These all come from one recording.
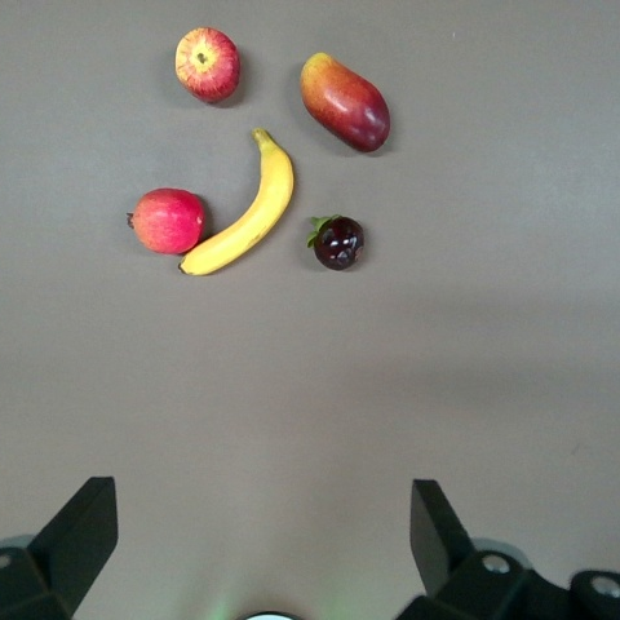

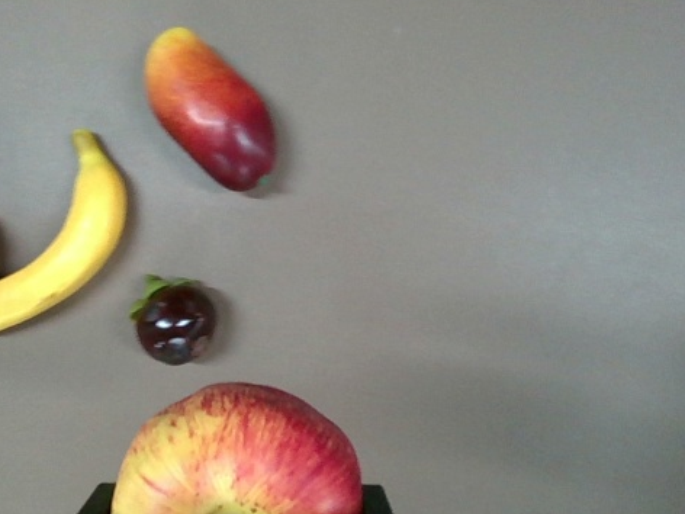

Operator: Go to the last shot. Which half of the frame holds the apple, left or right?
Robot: left
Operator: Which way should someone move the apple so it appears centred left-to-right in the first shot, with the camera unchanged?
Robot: right
